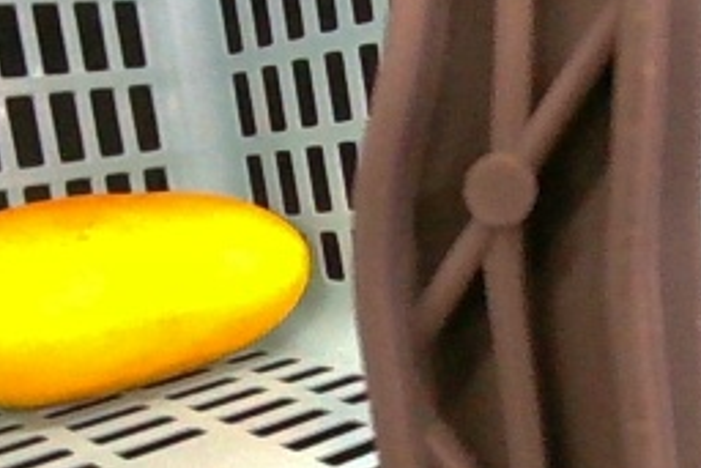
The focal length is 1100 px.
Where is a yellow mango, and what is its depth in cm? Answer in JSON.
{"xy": [86, 296], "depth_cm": 29.8}
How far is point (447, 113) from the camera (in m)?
0.071
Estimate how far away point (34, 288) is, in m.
0.294
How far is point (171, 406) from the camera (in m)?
0.304
